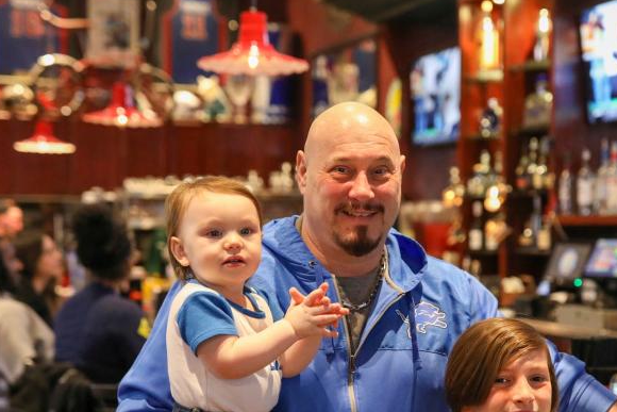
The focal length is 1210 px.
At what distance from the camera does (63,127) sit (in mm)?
10643

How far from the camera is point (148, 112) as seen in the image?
761 centimetres

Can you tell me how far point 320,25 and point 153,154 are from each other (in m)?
1.85

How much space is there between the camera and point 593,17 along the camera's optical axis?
6.33m

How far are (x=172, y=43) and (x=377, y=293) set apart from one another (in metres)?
9.28

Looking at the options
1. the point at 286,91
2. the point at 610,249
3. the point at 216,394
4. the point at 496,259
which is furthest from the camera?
the point at 286,91

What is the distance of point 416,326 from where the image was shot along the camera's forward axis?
6.50 feet

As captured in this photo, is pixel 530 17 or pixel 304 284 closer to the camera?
pixel 304 284

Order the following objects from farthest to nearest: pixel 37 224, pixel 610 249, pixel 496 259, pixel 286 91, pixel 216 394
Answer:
pixel 286 91
pixel 37 224
pixel 496 259
pixel 610 249
pixel 216 394

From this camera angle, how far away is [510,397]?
1749 millimetres

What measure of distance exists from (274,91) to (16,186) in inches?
94.6

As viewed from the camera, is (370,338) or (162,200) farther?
(162,200)

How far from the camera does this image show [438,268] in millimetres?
2128

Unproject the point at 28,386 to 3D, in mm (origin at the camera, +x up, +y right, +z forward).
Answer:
(-648, -998, 4395)

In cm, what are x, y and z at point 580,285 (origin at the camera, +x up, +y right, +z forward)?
(-41, 140, 614)

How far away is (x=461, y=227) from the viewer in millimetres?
7312

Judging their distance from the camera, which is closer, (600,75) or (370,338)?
(370,338)

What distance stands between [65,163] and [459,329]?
29.2 feet

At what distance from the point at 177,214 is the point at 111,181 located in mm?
8914

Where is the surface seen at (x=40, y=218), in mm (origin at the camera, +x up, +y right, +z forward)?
(-112, -2164, 10092)

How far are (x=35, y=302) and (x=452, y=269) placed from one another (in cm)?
394

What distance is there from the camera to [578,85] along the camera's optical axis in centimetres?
651

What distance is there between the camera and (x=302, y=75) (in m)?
11.0
